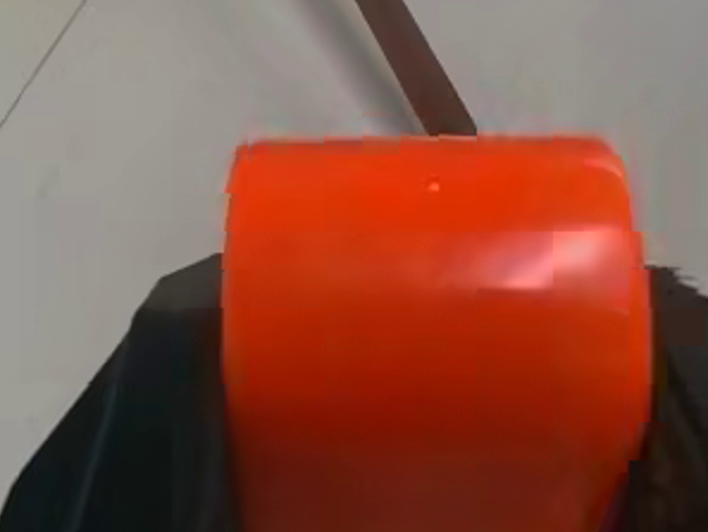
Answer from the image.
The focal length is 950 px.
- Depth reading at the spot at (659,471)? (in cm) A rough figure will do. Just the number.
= 7
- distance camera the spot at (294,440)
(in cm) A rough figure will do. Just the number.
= 7
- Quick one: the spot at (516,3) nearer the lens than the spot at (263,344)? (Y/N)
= N.
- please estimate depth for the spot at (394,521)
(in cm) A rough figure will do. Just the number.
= 8
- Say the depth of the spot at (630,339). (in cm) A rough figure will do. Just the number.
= 7
